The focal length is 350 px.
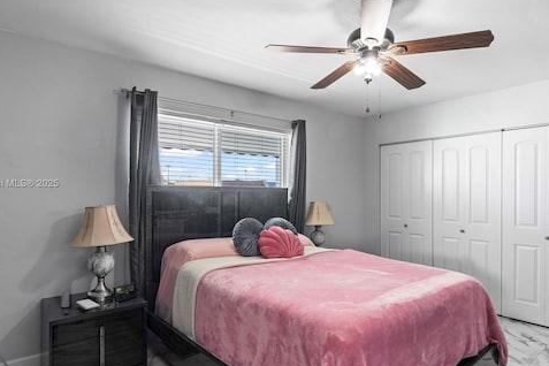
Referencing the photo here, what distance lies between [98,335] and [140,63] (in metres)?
2.20

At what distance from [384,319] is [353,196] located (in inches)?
136

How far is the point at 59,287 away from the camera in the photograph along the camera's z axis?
2672 millimetres

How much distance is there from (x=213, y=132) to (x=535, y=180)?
332cm

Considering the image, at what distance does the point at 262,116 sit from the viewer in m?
3.97

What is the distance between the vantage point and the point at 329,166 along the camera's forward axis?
4716 millimetres

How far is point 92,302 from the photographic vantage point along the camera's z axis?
2.47 metres

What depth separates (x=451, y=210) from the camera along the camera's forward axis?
4161 millimetres

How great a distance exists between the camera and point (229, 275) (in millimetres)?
2366

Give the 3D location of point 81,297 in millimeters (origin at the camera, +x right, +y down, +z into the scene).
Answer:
(-1433, 850, 2614)

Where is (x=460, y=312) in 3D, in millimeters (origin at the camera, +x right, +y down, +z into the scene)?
(1113, 772, 2062)

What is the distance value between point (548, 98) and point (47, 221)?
4.61m

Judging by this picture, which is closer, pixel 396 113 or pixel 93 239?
pixel 93 239

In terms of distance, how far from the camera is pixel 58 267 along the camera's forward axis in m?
2.67

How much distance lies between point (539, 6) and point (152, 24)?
8.04 feet

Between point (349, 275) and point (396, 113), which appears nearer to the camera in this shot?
point (349, 275)

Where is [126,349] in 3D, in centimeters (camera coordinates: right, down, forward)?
(-105, 118, 248)

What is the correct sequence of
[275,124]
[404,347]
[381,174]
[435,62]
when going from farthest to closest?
[381,174]
[275,124]
[435,62]
[404,347]

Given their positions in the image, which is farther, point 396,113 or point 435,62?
point 396,113

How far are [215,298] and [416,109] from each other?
3591 mm

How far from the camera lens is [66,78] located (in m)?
2.74

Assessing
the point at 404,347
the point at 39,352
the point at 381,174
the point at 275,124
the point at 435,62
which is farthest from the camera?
the point at 381,174

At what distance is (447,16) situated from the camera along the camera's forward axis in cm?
221
